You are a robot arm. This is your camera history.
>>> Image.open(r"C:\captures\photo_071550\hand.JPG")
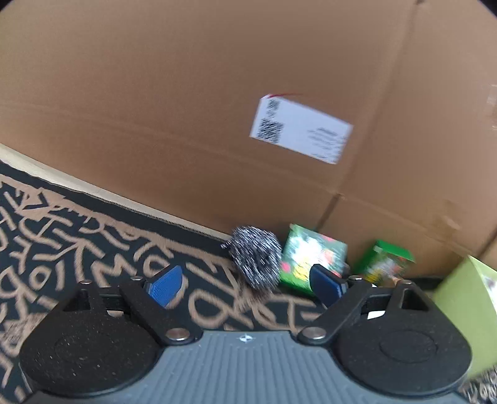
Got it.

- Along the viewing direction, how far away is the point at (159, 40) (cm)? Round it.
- Around 15 cm
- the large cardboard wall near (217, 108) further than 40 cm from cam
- No
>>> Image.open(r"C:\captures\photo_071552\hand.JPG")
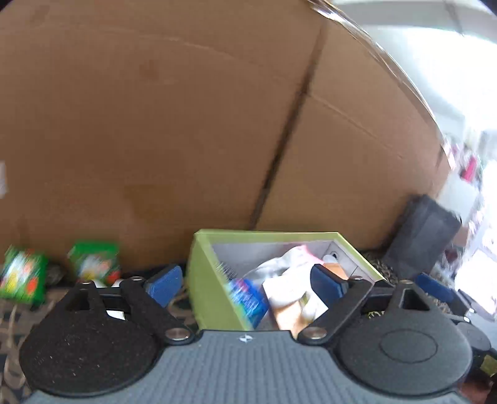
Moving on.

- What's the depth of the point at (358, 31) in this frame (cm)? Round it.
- Around 26 cm
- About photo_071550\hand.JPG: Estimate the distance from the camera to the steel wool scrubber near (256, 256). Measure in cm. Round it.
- Around 20 cm
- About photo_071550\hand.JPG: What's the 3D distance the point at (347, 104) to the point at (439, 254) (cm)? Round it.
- Around 26 cm
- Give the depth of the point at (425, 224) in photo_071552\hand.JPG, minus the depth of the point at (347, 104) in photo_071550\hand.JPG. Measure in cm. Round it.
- 33 cm
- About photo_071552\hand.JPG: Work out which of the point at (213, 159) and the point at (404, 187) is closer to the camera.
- The point at (213, 159)
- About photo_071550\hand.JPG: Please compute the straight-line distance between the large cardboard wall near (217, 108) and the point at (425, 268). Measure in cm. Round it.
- Around 35 cm
